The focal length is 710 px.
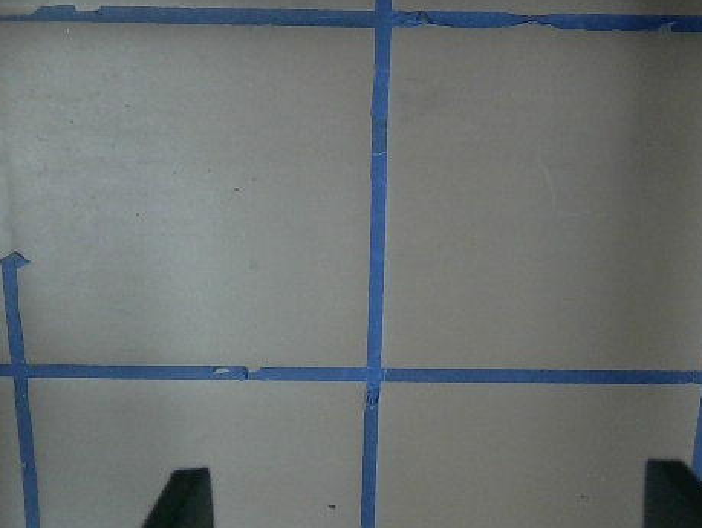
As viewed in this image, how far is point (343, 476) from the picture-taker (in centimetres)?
52.7

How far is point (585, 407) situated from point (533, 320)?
0.078 m

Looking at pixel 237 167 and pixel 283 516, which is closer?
pixel 237 167

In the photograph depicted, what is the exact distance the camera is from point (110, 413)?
0.515 metres

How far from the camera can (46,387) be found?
0.510 metres

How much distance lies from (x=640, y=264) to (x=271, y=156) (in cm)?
26.0

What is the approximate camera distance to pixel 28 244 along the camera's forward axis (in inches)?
18.93

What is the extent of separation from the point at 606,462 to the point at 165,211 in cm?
36.2

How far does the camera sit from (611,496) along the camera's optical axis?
20.82 inches

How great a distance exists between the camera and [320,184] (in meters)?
0.466

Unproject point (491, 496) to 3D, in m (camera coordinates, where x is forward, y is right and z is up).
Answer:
(0.530, 0.104, -0.171)

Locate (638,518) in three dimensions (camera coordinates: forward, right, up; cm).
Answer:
(53.4, 21.5, -19.0)

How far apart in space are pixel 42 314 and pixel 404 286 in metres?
0.249

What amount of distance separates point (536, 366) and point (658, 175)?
15.5 cm

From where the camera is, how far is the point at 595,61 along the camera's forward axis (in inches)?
17.37

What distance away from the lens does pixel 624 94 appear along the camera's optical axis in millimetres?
446

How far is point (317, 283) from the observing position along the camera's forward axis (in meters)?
0.486

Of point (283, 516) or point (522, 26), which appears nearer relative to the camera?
point (522, 26)

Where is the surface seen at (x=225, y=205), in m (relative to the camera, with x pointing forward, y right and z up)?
(0.471, -0.083, 0.039)

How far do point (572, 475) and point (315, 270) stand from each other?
0.244m
